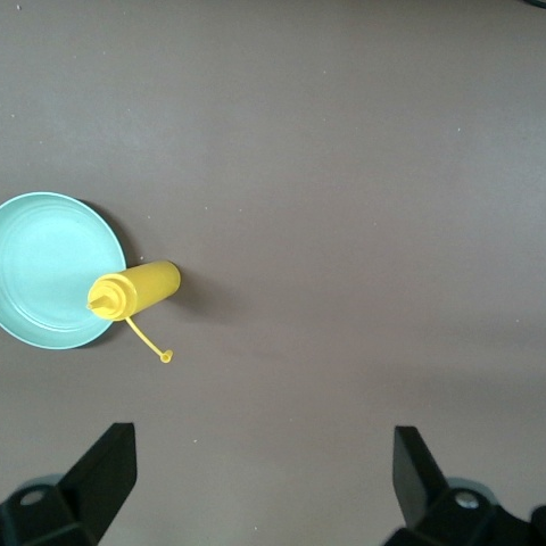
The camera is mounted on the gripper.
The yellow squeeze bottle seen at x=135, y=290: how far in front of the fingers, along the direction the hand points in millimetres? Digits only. 252
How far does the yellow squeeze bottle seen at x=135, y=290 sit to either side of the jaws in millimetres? left: 138
